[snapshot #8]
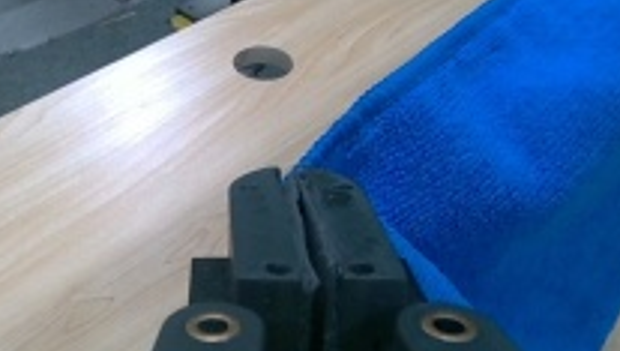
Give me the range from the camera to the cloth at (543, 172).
189 mm
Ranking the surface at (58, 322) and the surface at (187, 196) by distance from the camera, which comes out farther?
the surface at (187, 196)
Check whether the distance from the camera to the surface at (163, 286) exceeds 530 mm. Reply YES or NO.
NO
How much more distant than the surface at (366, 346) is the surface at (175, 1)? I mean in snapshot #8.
1661 mm
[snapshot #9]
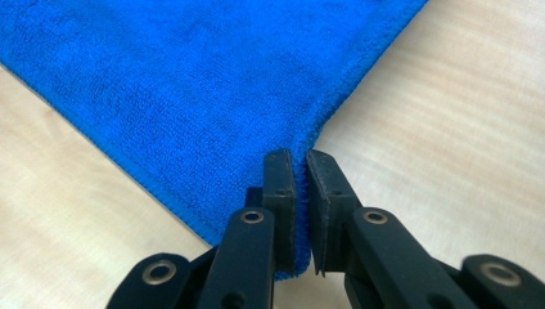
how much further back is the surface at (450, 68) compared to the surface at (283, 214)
66 mm
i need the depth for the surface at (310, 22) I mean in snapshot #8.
591 mm
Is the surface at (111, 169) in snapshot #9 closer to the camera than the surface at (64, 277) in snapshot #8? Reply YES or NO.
YES
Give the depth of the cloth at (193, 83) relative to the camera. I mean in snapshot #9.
129 mm
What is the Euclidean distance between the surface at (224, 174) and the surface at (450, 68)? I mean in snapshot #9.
125 mm
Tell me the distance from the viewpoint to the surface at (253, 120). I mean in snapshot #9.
117 mm
